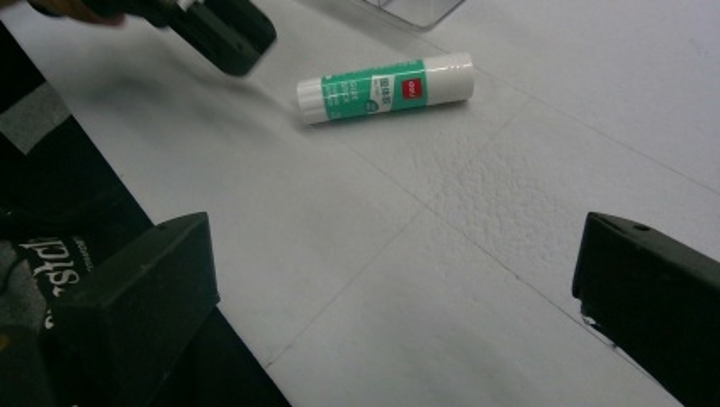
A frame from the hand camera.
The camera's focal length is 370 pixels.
Query: How much distance separates the camera from point (469,268)? Report lengths in cm. Just the number.
Result: 17.1
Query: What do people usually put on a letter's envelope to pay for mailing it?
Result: A postage stamp
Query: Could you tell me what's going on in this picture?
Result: A white and green glue stick lies on a pale surface, with dark gripper jaws at the lower left and right and another dark device at the upper left.
Query: I'd like to know how much farther point (298,185) is than point (167,289) from where the camera is. Report lengths in cm. Just the number.
Result: 13.6
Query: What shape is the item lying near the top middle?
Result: A cylinder
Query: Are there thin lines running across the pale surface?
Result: Yes, a few thin lines.
